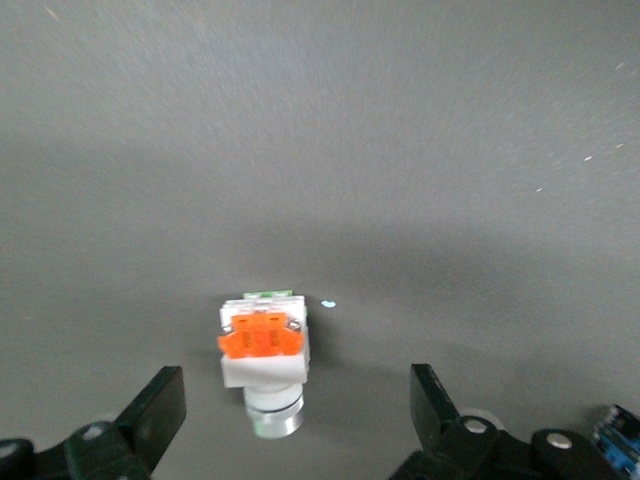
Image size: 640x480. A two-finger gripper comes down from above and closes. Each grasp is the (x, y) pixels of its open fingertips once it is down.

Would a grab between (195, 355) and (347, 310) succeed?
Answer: Yes

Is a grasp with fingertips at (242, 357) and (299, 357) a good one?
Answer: No

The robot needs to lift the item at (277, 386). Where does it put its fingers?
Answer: [[212, 358], [329, 355]]

